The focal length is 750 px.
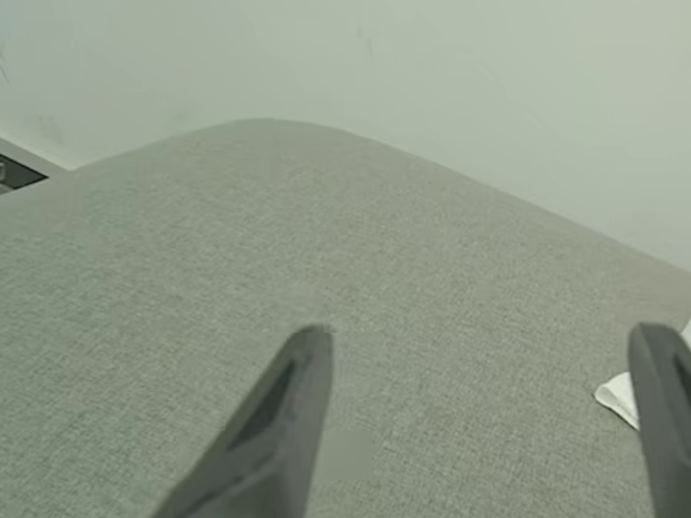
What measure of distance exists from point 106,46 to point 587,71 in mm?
546

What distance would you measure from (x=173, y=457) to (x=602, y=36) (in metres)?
0.588

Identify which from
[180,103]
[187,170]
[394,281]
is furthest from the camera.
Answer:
[180,103]

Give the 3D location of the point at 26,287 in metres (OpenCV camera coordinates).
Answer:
(-0.125, 0.012, 0.320)

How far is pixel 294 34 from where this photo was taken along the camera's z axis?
810mm

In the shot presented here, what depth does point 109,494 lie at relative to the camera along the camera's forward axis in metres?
0.244

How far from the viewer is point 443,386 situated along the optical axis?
0.995ft

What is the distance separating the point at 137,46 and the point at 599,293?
66.9 centimetres

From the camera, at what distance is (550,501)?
0.859 feet

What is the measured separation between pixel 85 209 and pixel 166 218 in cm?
3.7

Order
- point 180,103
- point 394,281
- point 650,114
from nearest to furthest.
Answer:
point 394,281 < point 650,114 < point 180,103

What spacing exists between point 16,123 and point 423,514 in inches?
35.70

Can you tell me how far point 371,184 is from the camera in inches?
18.59

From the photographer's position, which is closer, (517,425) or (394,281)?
(517,425)

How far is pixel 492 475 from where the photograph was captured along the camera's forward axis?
26.8cm

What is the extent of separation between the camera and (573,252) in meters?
0.443

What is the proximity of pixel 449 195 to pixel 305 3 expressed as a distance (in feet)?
1.307

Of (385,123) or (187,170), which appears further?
(385,123)

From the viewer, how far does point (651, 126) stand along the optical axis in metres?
0.692

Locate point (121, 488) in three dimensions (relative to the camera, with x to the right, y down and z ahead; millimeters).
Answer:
(-69, 72, 246)

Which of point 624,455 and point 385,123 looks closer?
point 624,455

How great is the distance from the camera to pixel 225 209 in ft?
1.334

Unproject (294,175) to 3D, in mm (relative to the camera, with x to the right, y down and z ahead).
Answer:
(-30, -50, 466)
